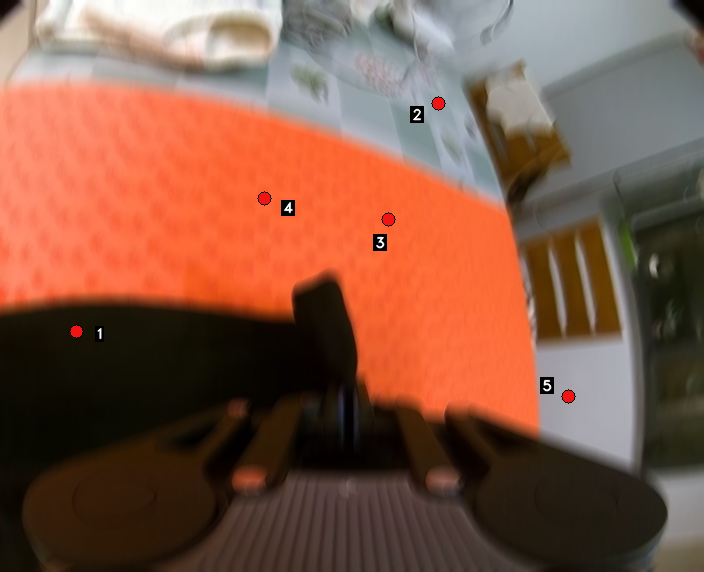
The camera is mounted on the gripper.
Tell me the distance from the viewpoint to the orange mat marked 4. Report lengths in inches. roughly 10.6 inches
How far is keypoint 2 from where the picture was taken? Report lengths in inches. roughly 20.7 inches
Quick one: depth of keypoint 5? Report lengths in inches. roughly 55.1 inches
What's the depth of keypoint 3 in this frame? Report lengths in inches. roughly 14.1 inches
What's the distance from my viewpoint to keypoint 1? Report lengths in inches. roughly 6.1 inches
